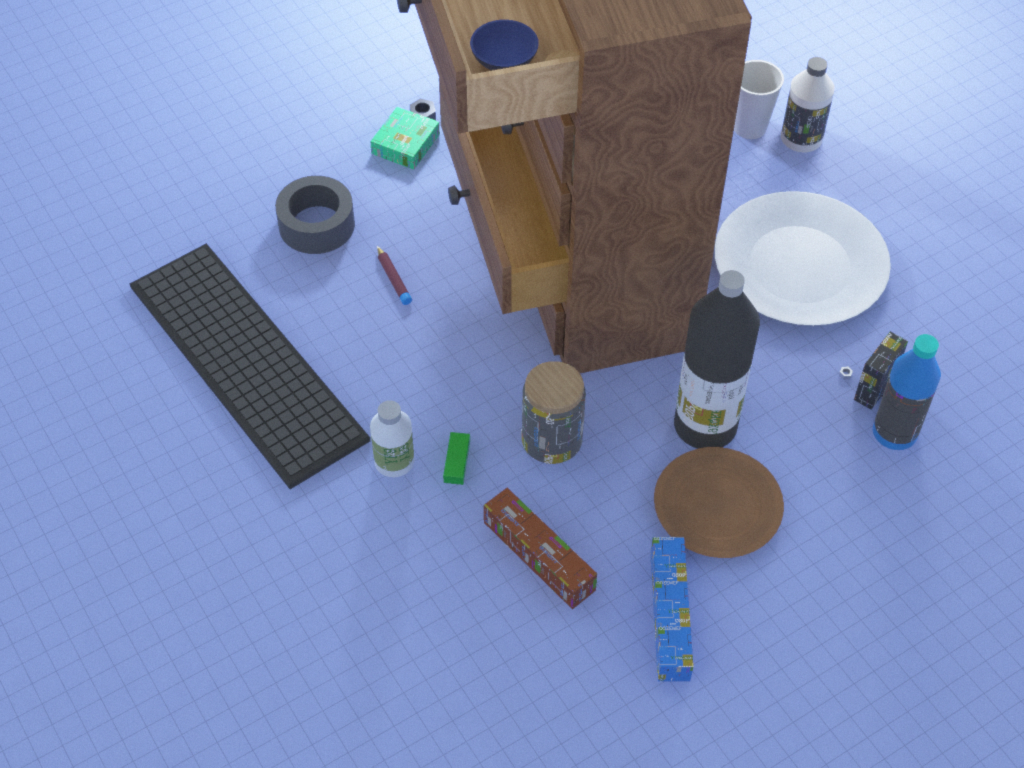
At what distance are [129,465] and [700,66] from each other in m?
0.932

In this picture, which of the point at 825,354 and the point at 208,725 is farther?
the point at 825,354

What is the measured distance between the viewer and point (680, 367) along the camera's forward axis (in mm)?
2232

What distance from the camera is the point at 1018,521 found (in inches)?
82.17

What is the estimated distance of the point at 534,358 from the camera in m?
2.240

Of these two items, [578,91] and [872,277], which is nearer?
[578,91]

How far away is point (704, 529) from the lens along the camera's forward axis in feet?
6.801

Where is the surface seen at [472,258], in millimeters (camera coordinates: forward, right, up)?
(2348, -59, 187)

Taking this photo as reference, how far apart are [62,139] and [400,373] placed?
0.714 meters

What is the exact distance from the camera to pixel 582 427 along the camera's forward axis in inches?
83.04

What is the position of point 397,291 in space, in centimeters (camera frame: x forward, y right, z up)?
(229.6, -16.6, 13.4)

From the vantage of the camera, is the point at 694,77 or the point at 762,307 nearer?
the point at 694,77

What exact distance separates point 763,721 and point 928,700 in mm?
207

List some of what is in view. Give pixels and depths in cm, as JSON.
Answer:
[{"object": "box", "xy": [879, 370], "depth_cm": 212.3}, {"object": "bottle", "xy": [716, 364], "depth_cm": 199.3}]

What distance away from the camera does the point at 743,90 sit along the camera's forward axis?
7.899 ft

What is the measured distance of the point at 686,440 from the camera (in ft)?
7.058

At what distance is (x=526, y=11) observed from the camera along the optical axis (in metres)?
1.940

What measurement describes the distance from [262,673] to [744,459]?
694 millimetres
